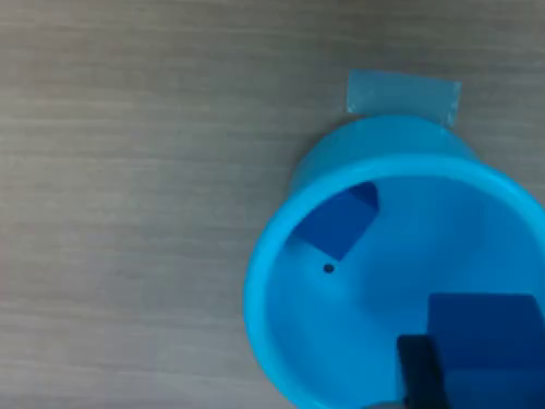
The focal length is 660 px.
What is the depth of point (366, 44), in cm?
25.2
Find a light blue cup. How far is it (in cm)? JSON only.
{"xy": [456, 228], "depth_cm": 26.7}
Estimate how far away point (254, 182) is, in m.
0.27
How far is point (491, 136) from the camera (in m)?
0.27
